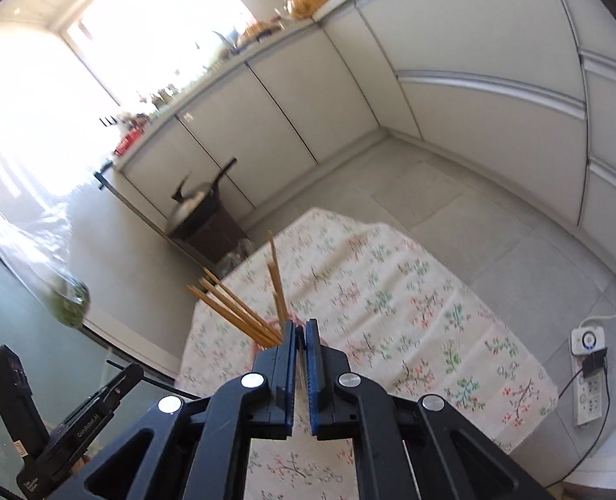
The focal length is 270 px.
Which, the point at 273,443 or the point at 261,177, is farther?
the point at 261,177

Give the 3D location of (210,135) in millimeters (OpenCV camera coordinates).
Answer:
(-457, -548, 1114)

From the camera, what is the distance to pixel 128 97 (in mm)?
1289

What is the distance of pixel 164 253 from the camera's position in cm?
108.8

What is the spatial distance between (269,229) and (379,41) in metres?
1.02

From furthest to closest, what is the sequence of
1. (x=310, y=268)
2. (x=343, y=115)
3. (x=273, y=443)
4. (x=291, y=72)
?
(x=343, y=115), (x=291, y=72), (x=310, y=268), (x=273, y=443)

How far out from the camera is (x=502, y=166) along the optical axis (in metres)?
0.61

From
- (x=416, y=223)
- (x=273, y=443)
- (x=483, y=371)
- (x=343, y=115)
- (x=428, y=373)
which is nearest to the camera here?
(x=483, y=371)

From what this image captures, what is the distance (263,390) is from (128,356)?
63.6 centimetres

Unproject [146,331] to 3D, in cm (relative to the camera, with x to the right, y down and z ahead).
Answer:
(-53.0, 26.2, 72.5)

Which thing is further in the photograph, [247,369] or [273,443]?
[247,369]

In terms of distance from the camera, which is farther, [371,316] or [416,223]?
[416,223]

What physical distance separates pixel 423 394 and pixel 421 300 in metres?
0.14

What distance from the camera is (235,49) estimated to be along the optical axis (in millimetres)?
1180

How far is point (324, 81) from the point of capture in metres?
1.10

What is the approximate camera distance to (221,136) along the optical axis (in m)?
1.14

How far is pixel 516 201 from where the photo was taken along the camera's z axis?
65.5 centimetres

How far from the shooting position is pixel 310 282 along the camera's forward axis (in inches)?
20.71

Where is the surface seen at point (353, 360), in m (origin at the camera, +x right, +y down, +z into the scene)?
(0.070, 0.164, 0.372)

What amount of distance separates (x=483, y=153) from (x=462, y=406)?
753 mm

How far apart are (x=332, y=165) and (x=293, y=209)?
0.32 m

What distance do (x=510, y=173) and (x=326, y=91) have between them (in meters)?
0.92

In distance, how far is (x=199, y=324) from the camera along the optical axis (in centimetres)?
63.9
